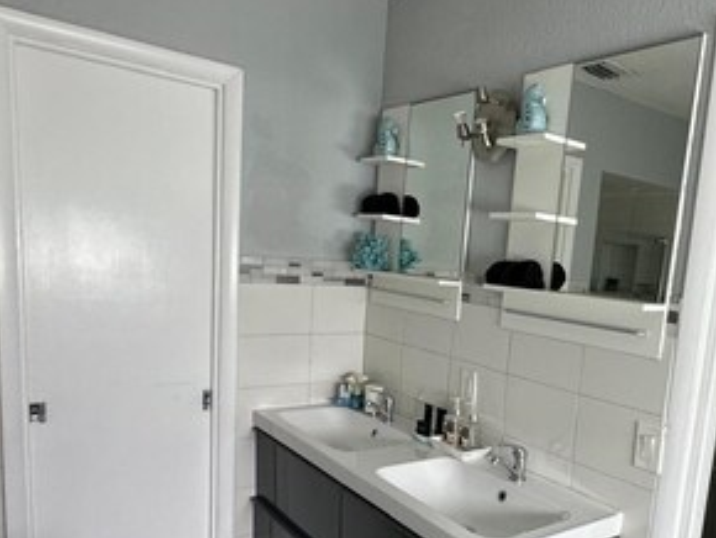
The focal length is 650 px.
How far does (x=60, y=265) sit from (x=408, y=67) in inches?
56.0

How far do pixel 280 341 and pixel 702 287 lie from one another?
1.65m

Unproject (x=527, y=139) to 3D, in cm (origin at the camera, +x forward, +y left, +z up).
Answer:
(199, -53, 38)

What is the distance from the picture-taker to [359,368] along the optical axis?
111 inches

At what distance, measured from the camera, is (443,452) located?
2.09 m

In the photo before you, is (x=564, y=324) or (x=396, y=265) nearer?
(x=564, y=324)

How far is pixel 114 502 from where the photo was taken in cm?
241

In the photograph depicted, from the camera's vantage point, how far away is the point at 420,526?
5.24ft

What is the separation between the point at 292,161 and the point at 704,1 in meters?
1.54

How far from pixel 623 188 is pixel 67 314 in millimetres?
1806

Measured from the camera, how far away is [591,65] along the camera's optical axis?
1.80m

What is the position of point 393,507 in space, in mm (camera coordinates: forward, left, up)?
(1713, -107, -660)

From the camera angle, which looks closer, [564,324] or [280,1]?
[564,324]

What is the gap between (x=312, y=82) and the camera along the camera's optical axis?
105 inches

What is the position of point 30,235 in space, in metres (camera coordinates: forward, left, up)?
(2.28, 0.99, 0.07)

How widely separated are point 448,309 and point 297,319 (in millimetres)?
683

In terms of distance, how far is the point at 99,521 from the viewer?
7.85 ft

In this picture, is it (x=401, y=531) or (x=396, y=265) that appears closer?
(x=401, y=531)

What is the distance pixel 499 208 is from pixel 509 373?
57 cm

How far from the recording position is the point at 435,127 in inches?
95.7

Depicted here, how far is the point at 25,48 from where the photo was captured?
7.45 feet
